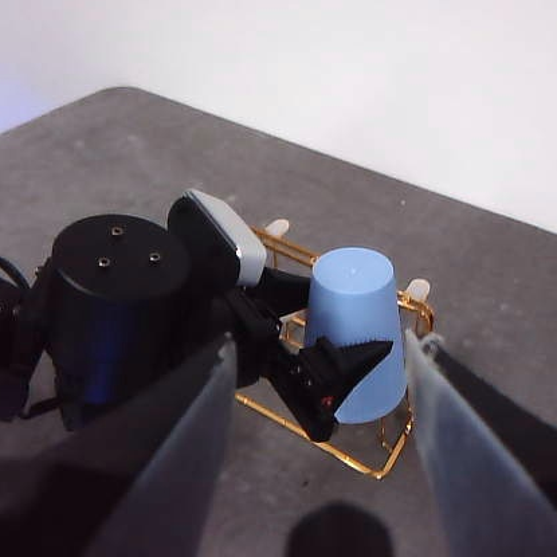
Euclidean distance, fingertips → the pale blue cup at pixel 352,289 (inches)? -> 9.0
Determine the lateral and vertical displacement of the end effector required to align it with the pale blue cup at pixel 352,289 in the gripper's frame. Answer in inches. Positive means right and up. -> (0.5, -3.6)
